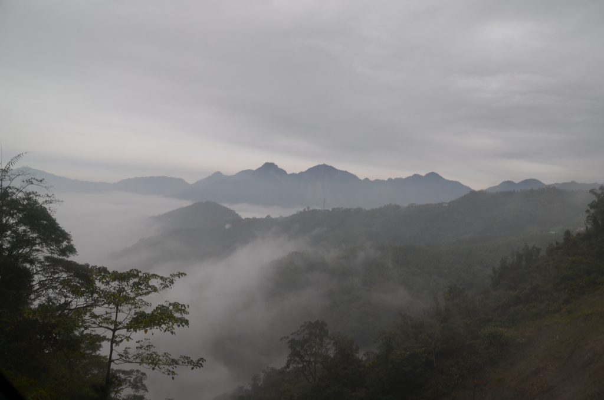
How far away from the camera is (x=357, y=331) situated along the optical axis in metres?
72.4

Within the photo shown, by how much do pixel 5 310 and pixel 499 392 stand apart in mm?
18536

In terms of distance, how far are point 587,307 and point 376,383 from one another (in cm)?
1201

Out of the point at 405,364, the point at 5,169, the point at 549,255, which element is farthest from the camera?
the point at 549,255

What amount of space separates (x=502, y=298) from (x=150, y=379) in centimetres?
7516

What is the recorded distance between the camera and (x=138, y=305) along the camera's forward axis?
7.12m

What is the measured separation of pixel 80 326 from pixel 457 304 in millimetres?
31676

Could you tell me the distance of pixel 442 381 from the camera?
15688 millimetres

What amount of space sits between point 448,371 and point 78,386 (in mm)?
17278

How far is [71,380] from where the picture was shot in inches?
350

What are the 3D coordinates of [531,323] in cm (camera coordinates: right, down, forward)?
(1365, 733, 1719)

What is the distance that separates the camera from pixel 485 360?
1520 cm

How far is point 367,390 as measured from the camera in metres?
17.6

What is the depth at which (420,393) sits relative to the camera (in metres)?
16.3

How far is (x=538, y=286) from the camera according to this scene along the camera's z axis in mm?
21469

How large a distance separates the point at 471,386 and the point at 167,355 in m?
14.5

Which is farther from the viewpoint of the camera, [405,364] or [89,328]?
[405,364]

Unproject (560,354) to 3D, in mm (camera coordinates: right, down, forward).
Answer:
(10983, 6574, 12250)

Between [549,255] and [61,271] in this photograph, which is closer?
[61,271]

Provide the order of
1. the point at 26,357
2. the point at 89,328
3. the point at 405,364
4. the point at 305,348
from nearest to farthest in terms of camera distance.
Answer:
the point at 89,328
the point at 26,357
the point at 405,364
the point at 305,348

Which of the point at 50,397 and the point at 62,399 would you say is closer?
the point at 50,397

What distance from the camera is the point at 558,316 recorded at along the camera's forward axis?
1562 cm

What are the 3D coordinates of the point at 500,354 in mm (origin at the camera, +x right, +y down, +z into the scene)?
(10271, 7982, 14930)
